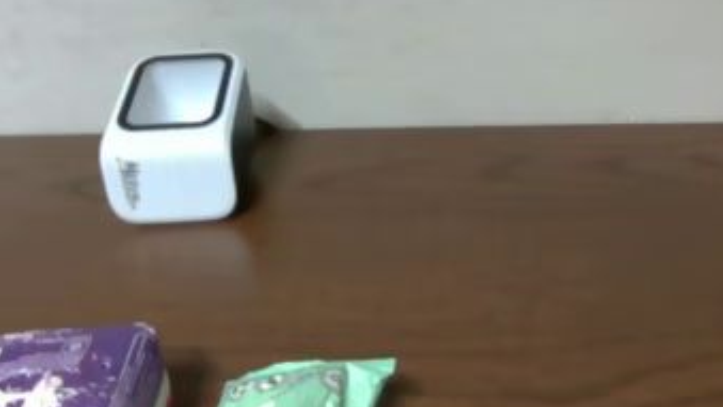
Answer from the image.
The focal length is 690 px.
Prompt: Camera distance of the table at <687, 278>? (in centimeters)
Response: 38.4 cm.

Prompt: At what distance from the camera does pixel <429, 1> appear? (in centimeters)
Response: 55.7 cm.

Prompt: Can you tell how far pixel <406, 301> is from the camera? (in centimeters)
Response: 39.5 cm.

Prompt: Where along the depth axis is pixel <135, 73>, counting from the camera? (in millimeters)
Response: 532 mm.

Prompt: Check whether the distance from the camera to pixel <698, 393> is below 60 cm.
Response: Yes.

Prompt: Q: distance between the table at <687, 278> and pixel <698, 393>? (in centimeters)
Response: 9.7 cm.

